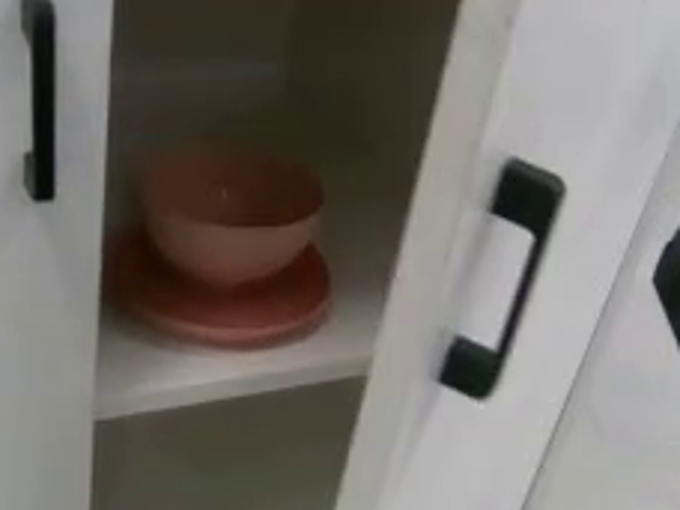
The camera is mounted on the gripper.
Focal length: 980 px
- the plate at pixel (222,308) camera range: 0.70 m.
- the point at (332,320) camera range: 0.74 m.
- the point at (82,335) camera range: 0.55 m.
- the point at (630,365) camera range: 1.45 m.
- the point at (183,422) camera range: 0.98 m.
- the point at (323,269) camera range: 0.76 m.
